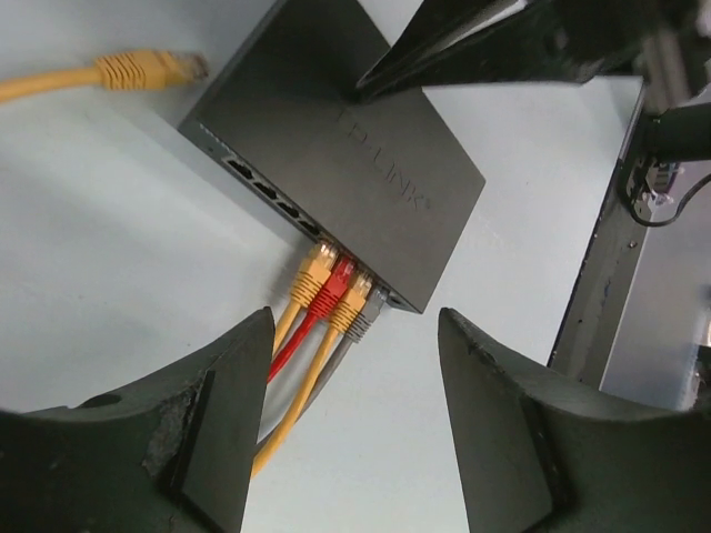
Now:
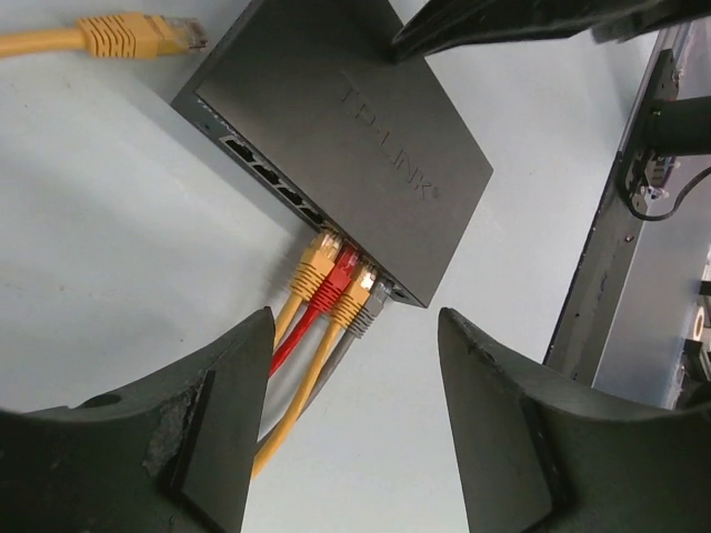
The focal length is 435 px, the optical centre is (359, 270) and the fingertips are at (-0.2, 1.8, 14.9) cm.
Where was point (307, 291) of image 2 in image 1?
[305, 298]
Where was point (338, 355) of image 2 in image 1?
[336, 359]
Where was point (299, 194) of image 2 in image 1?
[296, 209]
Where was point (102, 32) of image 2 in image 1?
[116, 69]
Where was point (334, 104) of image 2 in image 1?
[328, 125]
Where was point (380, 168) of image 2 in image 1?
[373, 182]
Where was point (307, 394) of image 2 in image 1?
[306, 396]
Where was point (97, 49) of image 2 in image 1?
[111, 83]
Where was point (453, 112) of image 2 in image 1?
[444, 128]
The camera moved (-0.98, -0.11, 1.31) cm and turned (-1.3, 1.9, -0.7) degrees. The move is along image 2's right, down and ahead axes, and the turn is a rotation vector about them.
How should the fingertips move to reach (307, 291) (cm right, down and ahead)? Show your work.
In image 1: (305, 298)
Lens distortion: small
Without the rotation = (305, 298) rotated by (1.3, -1.9, 0.7) degrees = (290, 287)
Parallax in x = 290 − 307 = -17 px
Pixels from centre = 290 − 359 = -69 px
Depth = (focal length × move right − pixels from centre × move ahead) / parallax = (435 × (-0.98) − (-69) × 1.31) / (-17) = (-426.3 − (-90.39)) / (-17) = -335.91 / (-17) = 19.8 cm
Right of the camera = (x − centre x) × depth / focal length = (307 − 359) × 19.8 / 435 = -2.4 cm
Down from the camera = (y − centre y) × depth / focal length = (291 − 270) × 19.8 / 435 = 1.0 cm
Offset = (right, down, depth) − fingertips = (-2.4, 1.0, 19.8) − (-0.2, 1.8, 14.9) = (-2.2, -0.8, 4.9) cm
If I closed now, would that point be between the fingertips? no
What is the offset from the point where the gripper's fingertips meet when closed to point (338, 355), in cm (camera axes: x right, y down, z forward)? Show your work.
In image 1: (336, 359)
Lens distortion: small
Without the rotation = (336, 359) rotated by (1.3, -1.9, 0.7) degrees = (321, 349)
Parallax in x = 321 − 338 = -17 px
Pixels from centre = 321 − 359 = -38 px
Depth = (focal length × move right − pixels from centre × move ahead) / parallax = (435 × (-0.98) − (-38) × 1.31) / (-17) = (-426.3 − (-49.78)) / (-17) = -376.52 / (-17) = 22.1 cm
Right of the camera = (x − centre x) × depth / focal length = (338 − 359) × 22.1 / 435 = -1.1 cm
Down from the camera = (y − centre y) × depth / focal length = (355 − 270) × 22.1 / 435 = 4.3 cm
Offset = (right, down, depth) − fingertips = (-1.1, 4.3, 22.1) − (-0.2, 1.8, 14.9) = (-0.9, 2.5, 7.2) cm
If I closed now, would that point be between the fingertips? no
